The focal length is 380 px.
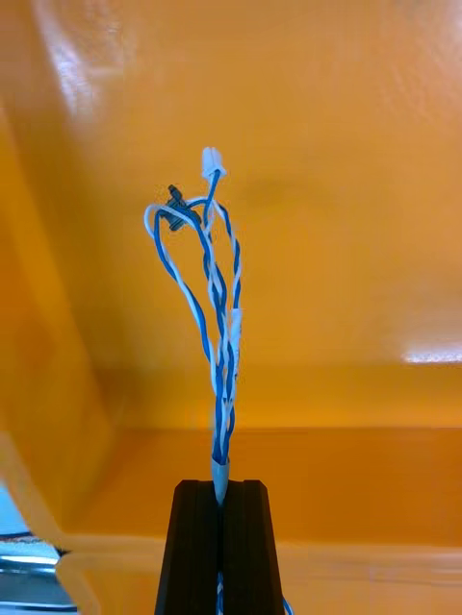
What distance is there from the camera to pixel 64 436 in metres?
0.194

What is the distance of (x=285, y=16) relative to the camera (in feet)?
0.431

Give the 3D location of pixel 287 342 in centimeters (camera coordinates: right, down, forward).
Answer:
(3.3, 1.8, 19.6)

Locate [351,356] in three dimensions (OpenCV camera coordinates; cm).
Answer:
(6.7, 2.5, 19.6)

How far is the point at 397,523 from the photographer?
0.580ft

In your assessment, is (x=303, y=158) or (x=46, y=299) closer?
(x=303, y=158)

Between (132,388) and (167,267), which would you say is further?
(132,388)

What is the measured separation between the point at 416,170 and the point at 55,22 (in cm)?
14.9

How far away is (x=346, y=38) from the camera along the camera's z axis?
5.22 inches

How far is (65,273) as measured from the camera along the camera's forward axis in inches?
7.48

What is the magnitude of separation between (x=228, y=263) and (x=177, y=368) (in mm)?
70

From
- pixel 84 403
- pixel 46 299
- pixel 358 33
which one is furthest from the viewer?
pixel 84 403

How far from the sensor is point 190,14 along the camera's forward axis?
0.134m

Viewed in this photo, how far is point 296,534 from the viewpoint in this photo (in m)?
0.177

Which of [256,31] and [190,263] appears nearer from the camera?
[256,31]

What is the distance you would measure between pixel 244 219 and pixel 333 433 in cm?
13.6

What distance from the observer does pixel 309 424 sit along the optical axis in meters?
0.222

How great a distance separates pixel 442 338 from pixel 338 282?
0.062m

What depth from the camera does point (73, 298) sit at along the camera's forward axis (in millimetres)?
197

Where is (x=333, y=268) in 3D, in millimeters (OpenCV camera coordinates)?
(51, -18, 174)

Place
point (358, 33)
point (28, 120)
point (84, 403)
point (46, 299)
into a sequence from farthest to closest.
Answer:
point (84, 403), point (46, 299), point (28, 120), point (358, 33)

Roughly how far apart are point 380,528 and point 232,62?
0.210 meters

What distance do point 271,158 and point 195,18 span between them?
2.18 inches
